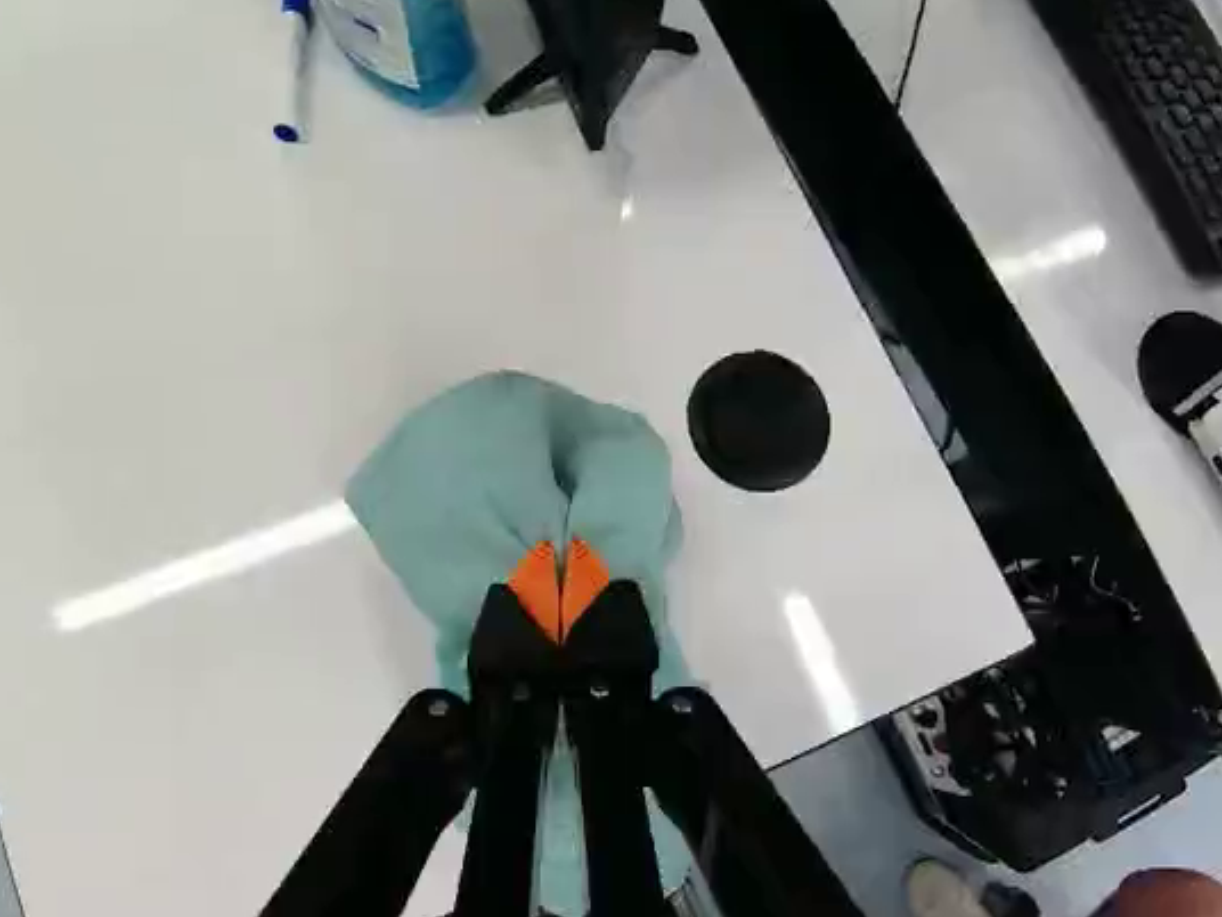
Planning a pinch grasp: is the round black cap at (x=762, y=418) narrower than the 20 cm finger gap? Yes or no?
Yes

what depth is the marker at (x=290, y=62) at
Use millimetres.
364 mm

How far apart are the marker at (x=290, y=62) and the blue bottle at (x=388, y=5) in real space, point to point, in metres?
0.109 m

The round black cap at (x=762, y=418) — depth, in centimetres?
33.7 cm

